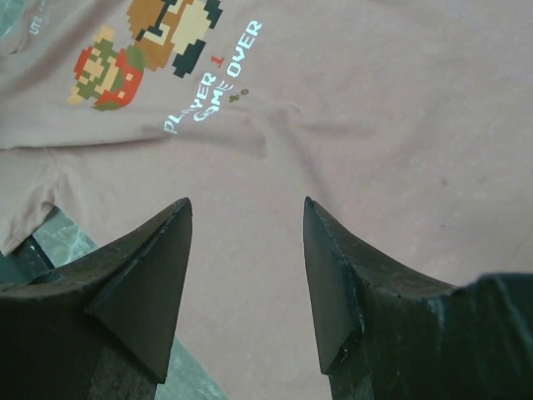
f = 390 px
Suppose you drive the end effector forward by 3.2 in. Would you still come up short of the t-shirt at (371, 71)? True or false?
true
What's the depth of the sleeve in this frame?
18.1 in
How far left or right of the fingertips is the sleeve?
left 11.7 in
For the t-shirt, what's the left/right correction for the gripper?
right 3.7 in
